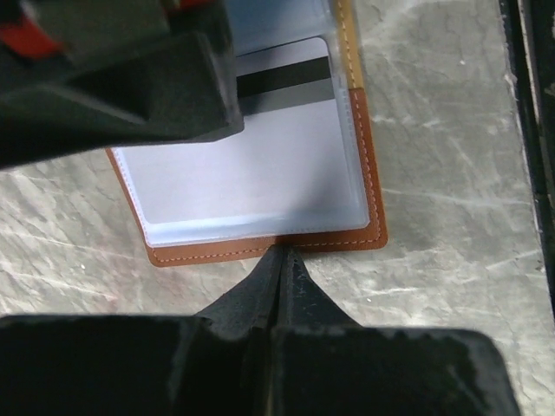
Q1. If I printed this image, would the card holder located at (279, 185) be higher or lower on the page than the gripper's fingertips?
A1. higher

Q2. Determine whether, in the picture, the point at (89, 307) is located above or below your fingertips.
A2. below

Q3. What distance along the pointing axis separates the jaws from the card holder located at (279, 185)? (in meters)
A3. 0.013 meters

